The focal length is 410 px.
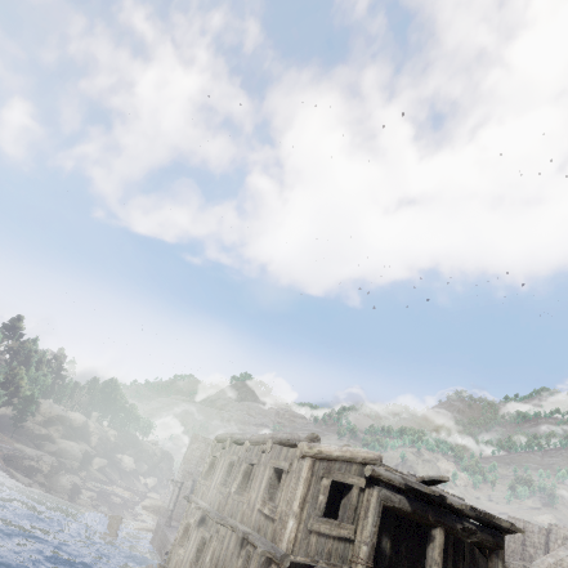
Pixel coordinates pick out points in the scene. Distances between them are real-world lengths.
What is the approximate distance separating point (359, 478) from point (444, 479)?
2.13m

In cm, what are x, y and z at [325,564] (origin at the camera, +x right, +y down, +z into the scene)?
(98, 703, 982)

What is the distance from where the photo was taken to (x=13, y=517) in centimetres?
3371

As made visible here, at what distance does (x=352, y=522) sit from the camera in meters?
10.7

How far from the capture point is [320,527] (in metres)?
10.1

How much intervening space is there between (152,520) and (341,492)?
52558 mm

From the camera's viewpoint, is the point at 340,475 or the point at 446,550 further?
the point at 446,550

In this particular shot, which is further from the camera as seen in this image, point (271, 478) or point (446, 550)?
point (446, 550)

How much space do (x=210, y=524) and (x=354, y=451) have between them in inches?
268

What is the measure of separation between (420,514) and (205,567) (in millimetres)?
7042

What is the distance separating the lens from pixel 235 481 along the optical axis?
1393cm

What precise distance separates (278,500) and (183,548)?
7.50 metres

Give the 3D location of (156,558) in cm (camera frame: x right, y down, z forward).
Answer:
(-1173, 2524, 3471)

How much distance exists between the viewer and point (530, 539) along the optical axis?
1741 inches

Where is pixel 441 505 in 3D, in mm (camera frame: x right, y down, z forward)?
(4325, 6294, 11536)

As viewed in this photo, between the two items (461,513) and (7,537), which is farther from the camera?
(7,537)

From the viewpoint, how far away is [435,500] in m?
11.5

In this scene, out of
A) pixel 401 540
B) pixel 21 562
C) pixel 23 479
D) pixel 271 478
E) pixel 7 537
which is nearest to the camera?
pixel 271 478

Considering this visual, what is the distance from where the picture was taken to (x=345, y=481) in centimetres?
1082

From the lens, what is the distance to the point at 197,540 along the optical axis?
14380 millimetres

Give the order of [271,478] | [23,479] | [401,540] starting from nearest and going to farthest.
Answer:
[271,478]
[401,540]
[23,479]

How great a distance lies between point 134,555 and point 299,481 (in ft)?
109

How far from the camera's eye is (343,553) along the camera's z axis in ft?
33.7
